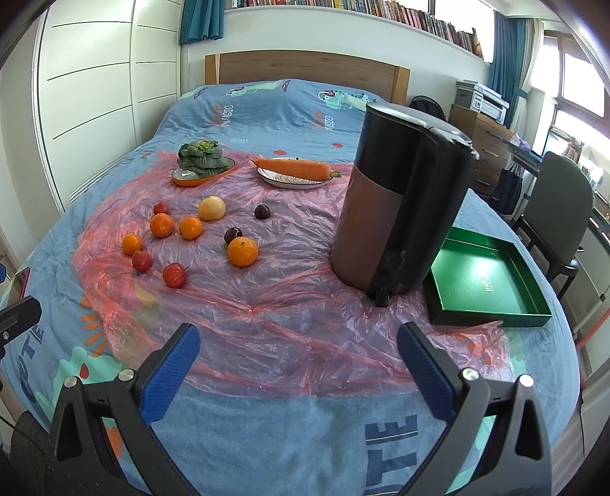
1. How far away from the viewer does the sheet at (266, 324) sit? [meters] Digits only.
0.260
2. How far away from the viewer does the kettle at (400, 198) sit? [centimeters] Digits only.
22.1
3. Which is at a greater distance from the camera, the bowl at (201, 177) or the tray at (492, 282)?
bowl
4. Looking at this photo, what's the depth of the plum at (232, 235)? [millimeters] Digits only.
355
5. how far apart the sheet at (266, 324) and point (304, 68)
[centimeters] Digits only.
178.9
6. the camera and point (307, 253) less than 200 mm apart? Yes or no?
No
